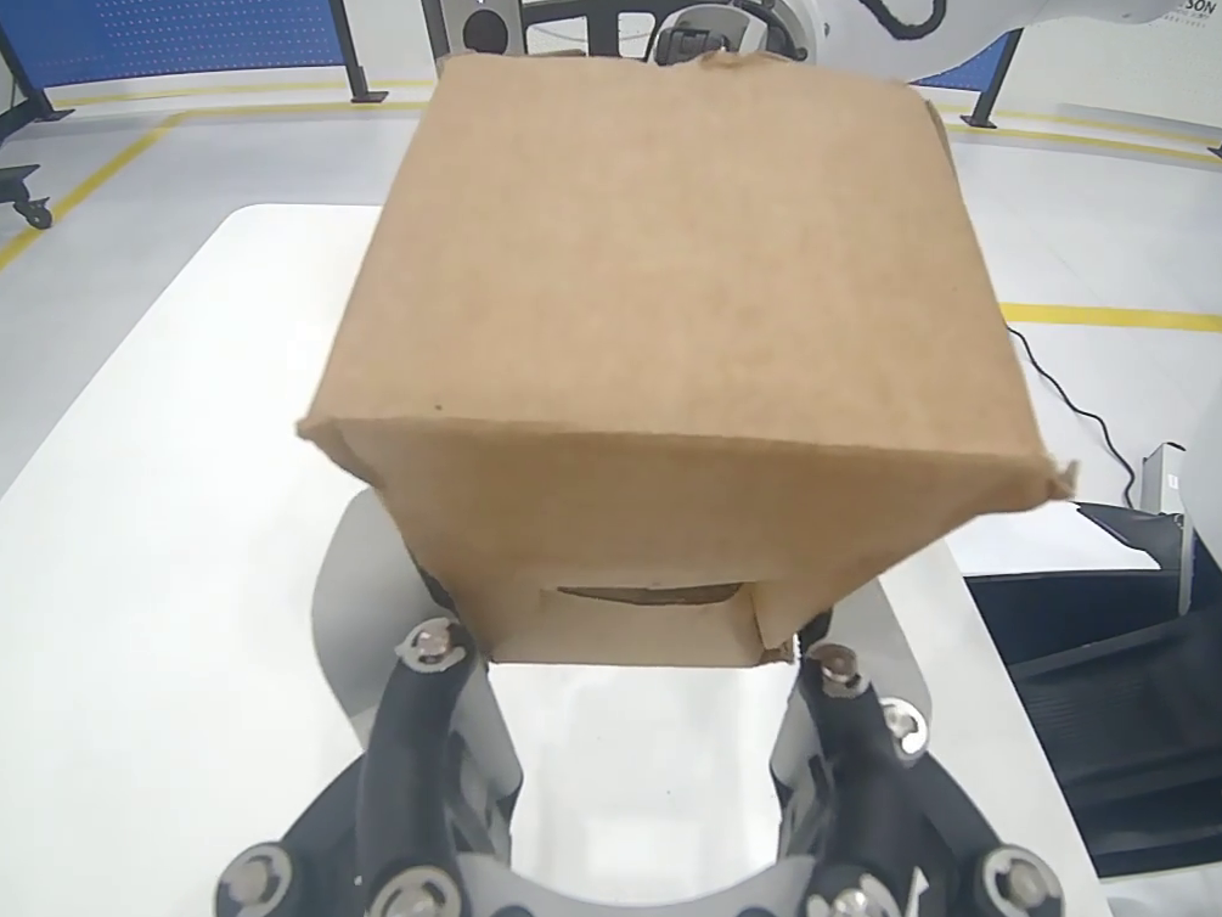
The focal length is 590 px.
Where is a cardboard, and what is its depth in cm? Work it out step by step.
Location: (673, 356)
Edges: (330, 360), (1014, 360)
Size in pixels = 1014 − 330 = 684 px
Real size ≈ 7.4 cm
Distance from the camera = focal length × real size / size in pixels = 590 × 7.4 / 684 = 6.4 cm
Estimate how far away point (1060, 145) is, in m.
2.620
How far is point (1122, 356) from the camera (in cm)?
160.3
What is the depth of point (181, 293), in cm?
48.1
